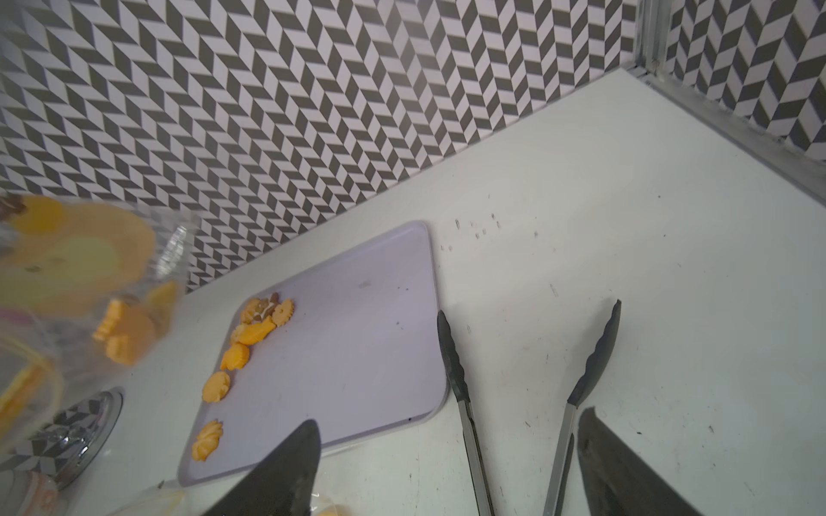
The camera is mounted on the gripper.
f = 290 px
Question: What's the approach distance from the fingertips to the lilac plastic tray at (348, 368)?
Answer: 19.3 cm

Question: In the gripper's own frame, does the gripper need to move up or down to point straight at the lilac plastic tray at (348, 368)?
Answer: Down

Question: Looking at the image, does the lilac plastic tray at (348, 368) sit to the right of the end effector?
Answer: No

